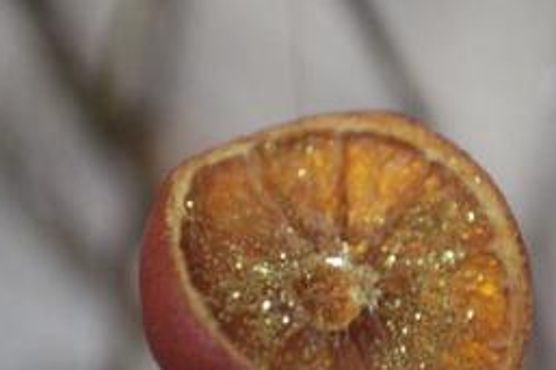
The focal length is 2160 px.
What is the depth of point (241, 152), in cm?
35.4
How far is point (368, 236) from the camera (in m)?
0.35
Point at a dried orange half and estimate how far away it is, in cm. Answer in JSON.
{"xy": [336, 295], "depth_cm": 34.8}
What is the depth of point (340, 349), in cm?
34.1
